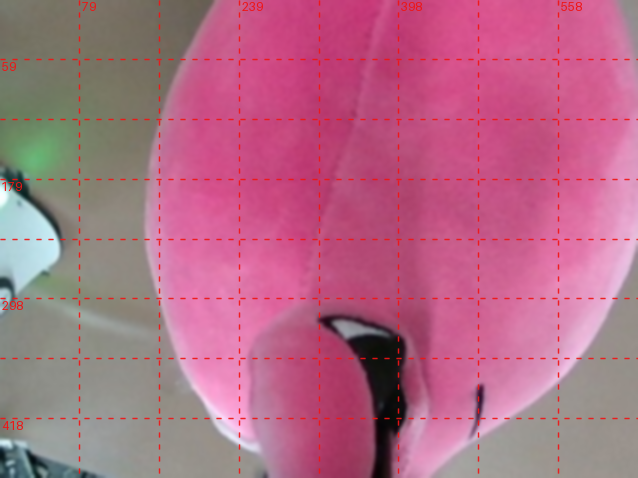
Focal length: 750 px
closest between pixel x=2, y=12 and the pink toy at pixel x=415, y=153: pink toy at pixel x=415, y=153
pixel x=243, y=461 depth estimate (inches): 48
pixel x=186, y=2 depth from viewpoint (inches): 26
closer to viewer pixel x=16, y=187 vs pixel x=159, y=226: pixel x=159, y=226
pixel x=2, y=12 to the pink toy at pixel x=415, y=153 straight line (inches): 26
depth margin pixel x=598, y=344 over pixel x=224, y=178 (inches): 24
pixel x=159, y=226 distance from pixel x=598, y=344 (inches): 28
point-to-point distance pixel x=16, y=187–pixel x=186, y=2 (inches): 14
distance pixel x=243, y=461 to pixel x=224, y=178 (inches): 43
